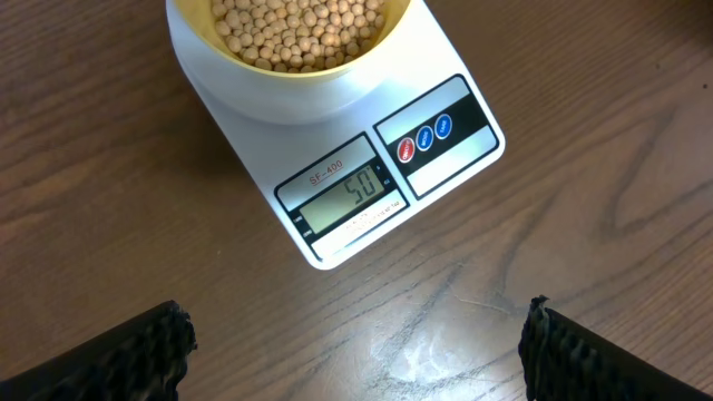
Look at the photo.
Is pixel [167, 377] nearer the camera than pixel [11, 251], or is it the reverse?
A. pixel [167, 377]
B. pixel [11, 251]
A. pixel [167, 377]

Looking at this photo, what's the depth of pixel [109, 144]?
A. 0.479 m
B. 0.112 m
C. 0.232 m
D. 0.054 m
C. 0.232 m

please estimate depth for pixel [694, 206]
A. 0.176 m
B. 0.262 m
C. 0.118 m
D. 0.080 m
B. 0.262 m

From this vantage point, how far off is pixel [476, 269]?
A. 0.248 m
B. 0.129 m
A. 0.248 m

